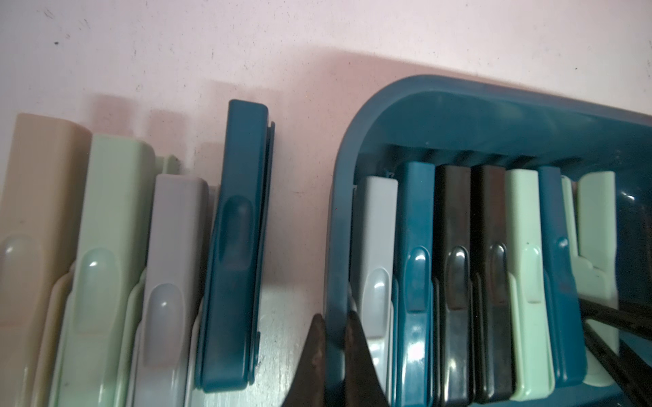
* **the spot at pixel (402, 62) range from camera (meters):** 0.180
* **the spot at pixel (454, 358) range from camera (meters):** 0.137
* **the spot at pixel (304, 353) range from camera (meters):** 0.072
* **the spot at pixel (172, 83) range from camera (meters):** 0.141
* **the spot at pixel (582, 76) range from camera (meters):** 0.227
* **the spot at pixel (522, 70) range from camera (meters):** 0.208
